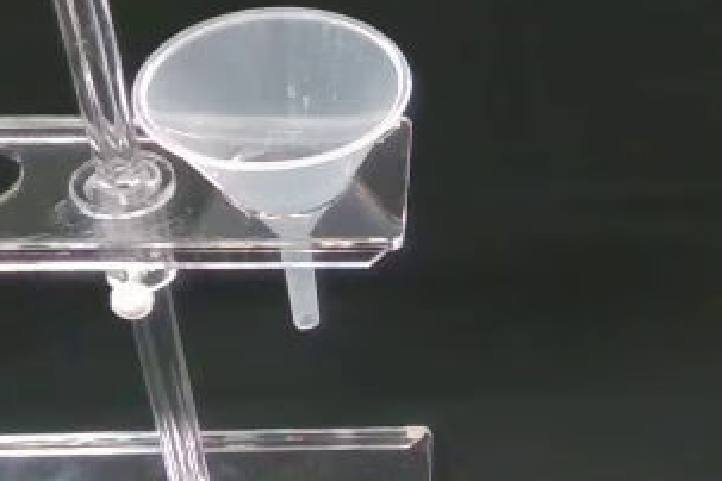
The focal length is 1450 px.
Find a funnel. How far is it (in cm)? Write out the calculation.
Pixel: (277, 120)
Opposite edges: (225, 196), (403, 56)
Span in pixels = √((403 − 225)² + (196 − 56)²) = 226 px
Actual span ≈ 7.6 cm
Depth = focal length × actual span ÷ span in pixels = 1450 × 7.6 ÷ 226 = 48.8 cm
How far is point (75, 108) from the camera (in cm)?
86.1
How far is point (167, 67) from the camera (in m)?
0.49
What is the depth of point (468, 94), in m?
0.88
